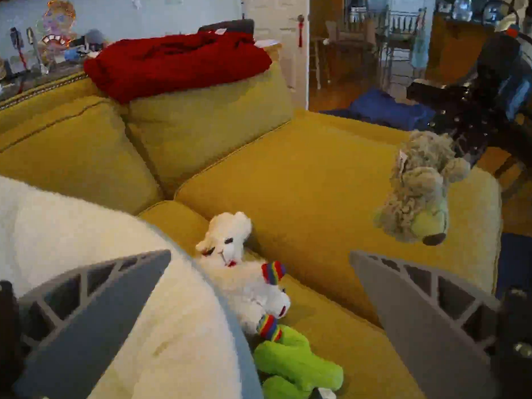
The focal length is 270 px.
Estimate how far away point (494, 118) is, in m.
0.227
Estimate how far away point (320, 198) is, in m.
0.595
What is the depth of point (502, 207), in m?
1.462
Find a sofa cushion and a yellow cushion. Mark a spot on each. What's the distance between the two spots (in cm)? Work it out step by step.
Sofa cushion: pixel (311, 183), depth ≈ 64.5 cm
Yellow cushion: pixel (74, 150), depth ≈ 54.2 cm
Offset across the image ≈ 51.6 cm
Depth offset = 64.5 − 54.2 = 10.3 cm
Distance = √(offset across the image² + depth offset²) = √(51.6² + 10.3²) = 52.6 cm
